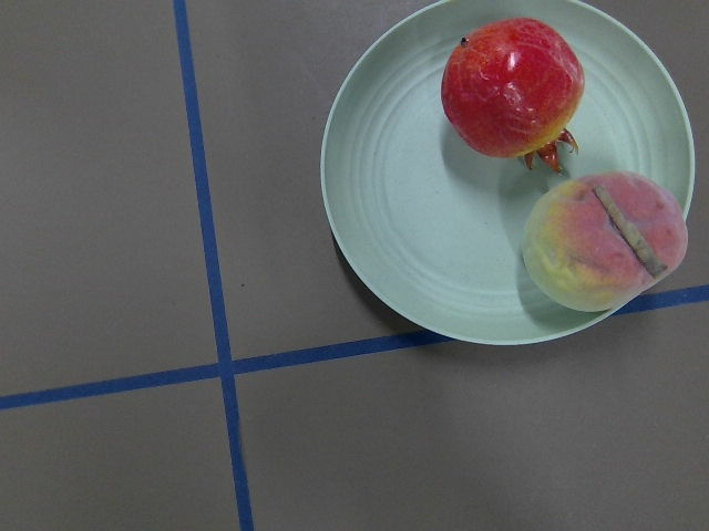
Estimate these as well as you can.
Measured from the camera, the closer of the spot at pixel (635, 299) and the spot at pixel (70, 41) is the spot at pixel (635, 299).
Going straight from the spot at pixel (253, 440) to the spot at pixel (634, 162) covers 32.0 cm.
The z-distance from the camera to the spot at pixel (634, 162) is 33.0 cm.
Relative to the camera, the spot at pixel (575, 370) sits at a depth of 33.7 cm.
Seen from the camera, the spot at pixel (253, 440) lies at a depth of 36.4 cm.
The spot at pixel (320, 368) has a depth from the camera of 36.0 cm.
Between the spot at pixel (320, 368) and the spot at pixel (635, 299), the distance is 21.5 cm.
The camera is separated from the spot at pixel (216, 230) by 37.7 cm.
